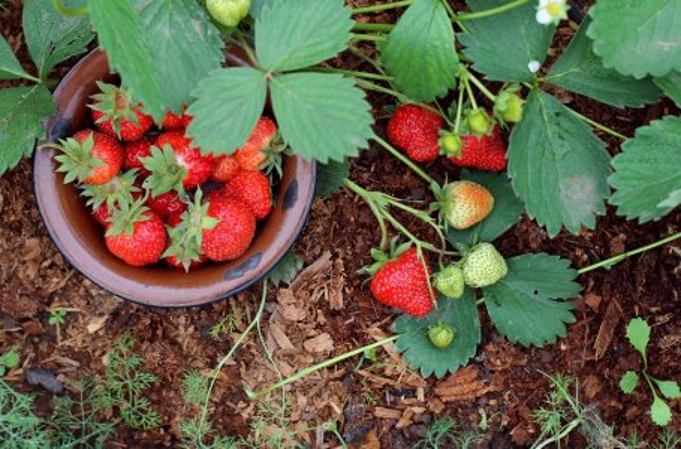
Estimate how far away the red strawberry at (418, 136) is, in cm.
51.0
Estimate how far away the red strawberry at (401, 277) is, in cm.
49.9
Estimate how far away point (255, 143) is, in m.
0.46
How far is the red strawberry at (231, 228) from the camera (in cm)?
45.2
